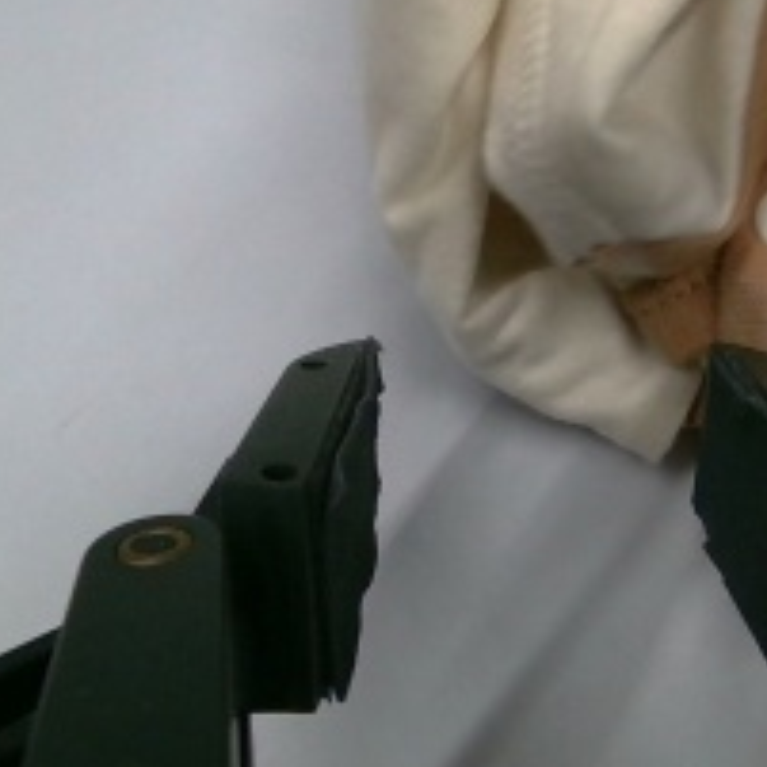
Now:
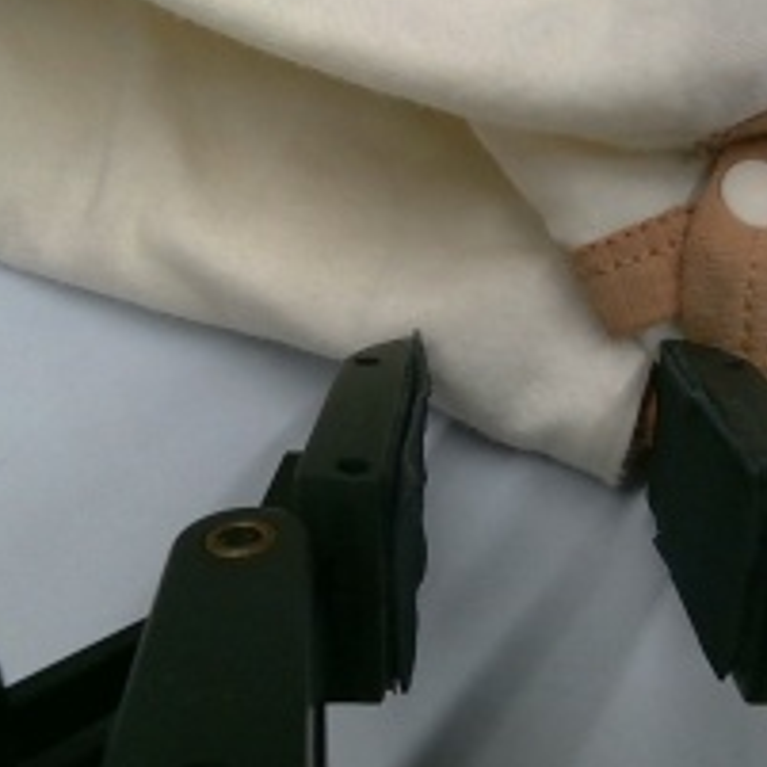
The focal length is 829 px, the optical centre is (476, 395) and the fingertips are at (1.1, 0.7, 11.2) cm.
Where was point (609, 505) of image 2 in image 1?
[652, 484]
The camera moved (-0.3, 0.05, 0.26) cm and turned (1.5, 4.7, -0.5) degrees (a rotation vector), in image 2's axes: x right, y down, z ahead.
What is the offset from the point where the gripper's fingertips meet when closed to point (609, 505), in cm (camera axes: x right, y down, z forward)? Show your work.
Same point in image 1: (652, 484)
Lens distortion: small
With the camera's turn undone = (652, 484) rotated by (-1.5, -4.7, 0.5) degrees = (582, 506)
Parallax in x = 582 - 609 = -27 px
Pixels from centre = 582 - 476 = 106 px
Depth = (focal length × move right - pixels from centre × move ahead) / parallax = (829 × (-0.3) - 106 × 0.26) / (-27) = (-248.7 - 27.56) / (-27) = -276.26 / (-27) = 10.2 cm
Right of the camera = (x - centre x) × depth / focal length = (609 - 476) × 10.2 / 829 = 1.6 cm
Down from the camera = (y - centre y) × depth / focal length = (505 - 395) × 10.2 / 829 = 1.4 cm
Offset = (right, down, depth) - fingertips = (1.6, 1.4, 10.2) - (1.1, 0.7, 11.2) = (0.5, 0.7, -1.0) cm
Between the fingers? yes
